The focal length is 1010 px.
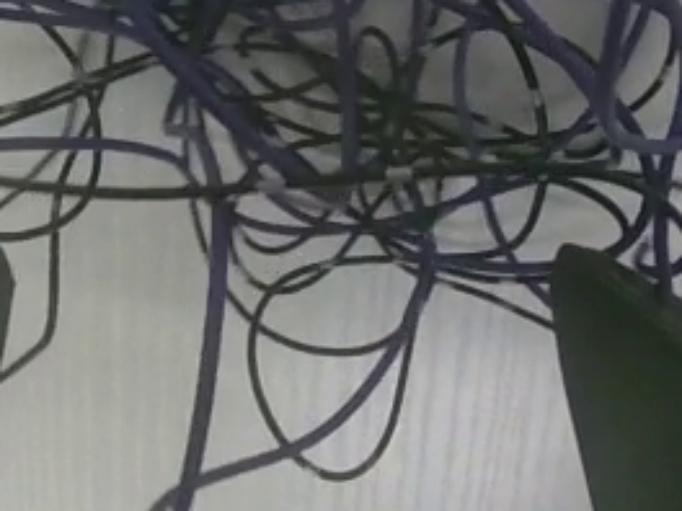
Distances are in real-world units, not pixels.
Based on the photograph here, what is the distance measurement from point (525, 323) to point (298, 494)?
0.071m

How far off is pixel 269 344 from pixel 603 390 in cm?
10.2

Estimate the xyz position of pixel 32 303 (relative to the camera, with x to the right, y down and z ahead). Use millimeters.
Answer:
(-68, 10, 223)

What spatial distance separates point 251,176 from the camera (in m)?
0.187

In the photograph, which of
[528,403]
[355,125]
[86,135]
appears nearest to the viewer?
[355,125]

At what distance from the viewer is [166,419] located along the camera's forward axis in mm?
235

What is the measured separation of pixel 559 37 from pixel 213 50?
0.060m

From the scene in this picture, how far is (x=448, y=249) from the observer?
19.8 cm

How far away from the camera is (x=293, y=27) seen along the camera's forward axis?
171 millimetres

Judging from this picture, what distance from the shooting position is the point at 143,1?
161 mm

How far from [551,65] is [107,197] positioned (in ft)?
0.292

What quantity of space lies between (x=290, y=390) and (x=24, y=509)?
0.266 ft

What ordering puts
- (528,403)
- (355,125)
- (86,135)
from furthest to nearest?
(528,403), (86,135), (355,125)

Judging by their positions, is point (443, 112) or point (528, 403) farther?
point (528, 403)

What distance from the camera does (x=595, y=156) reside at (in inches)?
7.08

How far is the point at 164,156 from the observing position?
19.2 centimetres

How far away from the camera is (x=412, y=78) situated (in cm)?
17.6

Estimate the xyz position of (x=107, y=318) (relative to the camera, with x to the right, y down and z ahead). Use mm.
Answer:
(-51, 13, 222)

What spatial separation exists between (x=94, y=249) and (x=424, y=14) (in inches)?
3.52

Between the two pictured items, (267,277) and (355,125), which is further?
(267,277)

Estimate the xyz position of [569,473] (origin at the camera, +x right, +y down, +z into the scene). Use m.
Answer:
(0.050, 0.047, 0.229)

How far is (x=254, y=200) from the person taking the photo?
0.201 m
